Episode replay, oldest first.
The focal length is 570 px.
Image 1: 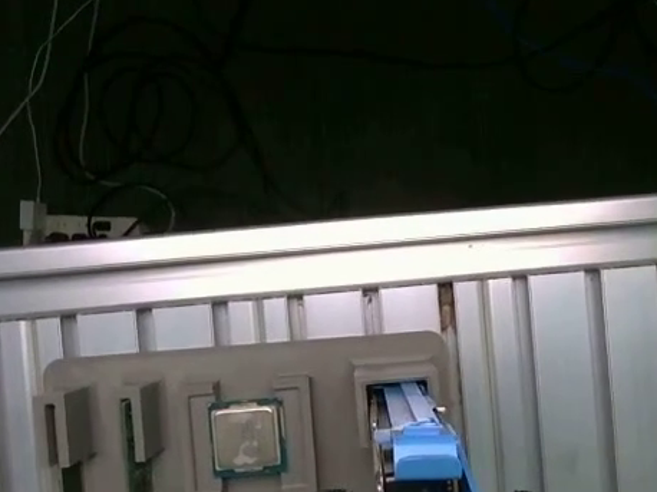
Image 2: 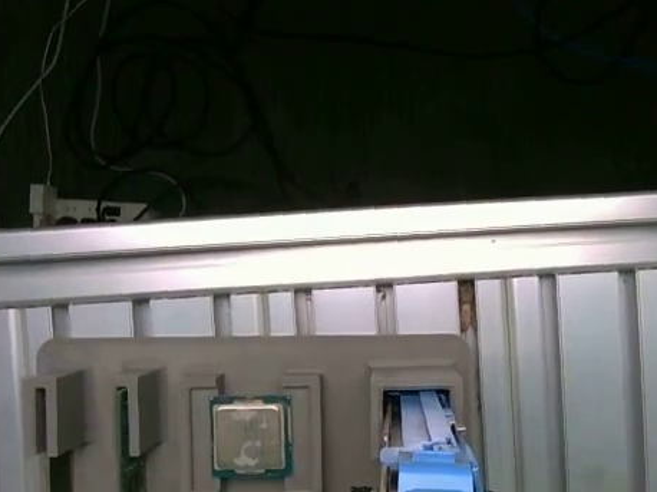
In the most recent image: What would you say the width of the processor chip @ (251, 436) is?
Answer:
0.036m.
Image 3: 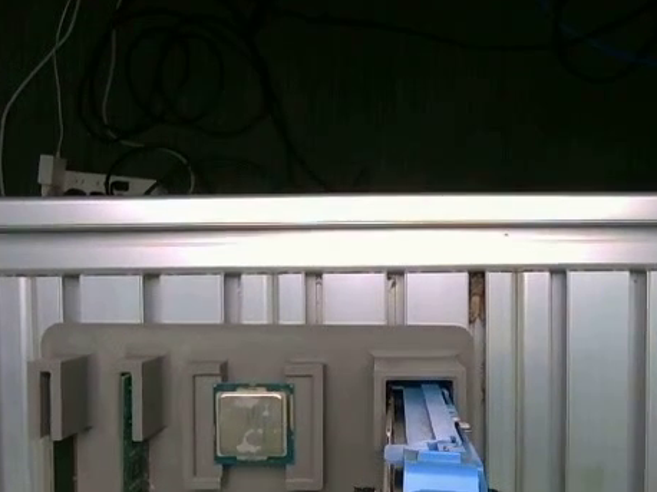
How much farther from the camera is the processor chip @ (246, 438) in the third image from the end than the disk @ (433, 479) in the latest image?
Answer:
0.147m.
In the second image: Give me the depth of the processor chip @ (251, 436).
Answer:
0.257m.
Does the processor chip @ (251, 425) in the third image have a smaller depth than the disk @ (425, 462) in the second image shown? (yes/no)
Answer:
No.
